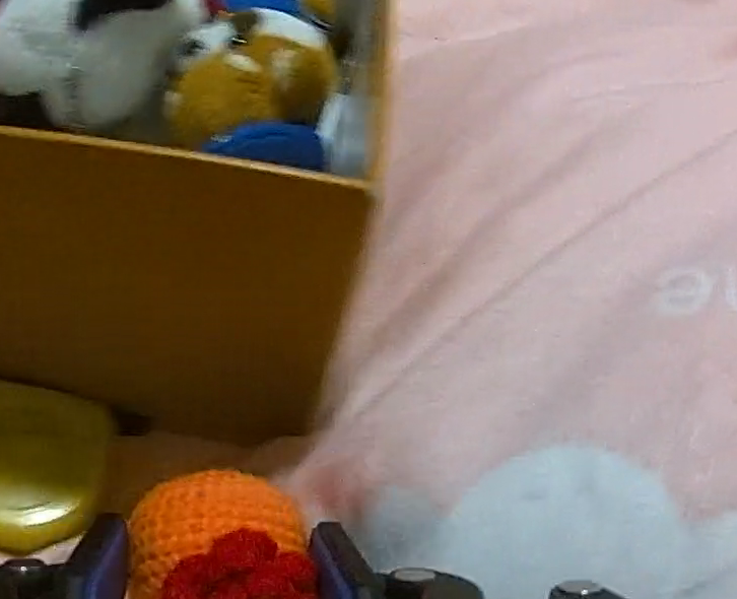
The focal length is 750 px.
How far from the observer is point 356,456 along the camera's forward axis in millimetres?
166

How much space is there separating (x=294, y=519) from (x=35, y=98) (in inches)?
7.73

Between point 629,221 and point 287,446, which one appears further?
point 287,446

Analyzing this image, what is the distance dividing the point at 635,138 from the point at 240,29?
0.15 meters

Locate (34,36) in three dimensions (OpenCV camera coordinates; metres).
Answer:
(-0.114, -0.096, 0.241)

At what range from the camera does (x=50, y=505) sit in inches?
7.62

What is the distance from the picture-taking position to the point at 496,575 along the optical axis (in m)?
0.13

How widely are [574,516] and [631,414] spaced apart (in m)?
0.02

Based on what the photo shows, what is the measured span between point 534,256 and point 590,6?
312mm

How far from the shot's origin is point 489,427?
6.07 inches

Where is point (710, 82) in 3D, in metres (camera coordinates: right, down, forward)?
(0.128, -0.080, 0.254)

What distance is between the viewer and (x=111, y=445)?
213 millimetres

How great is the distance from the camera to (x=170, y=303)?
175 mm

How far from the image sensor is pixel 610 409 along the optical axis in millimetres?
144

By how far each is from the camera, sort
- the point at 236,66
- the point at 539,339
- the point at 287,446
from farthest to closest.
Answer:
the point at 236,66
the point at 287,446
the point at 539,339

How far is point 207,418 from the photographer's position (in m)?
0.22

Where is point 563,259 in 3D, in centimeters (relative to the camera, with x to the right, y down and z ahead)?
(4.7, -1.0, 17.9)

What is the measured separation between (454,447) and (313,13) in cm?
20.5

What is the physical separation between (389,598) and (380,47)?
0.13 meters

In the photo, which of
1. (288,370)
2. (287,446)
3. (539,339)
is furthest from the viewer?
(287,446)

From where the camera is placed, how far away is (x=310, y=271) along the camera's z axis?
0.16 meters

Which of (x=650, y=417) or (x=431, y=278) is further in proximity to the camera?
(x=431, y=278)
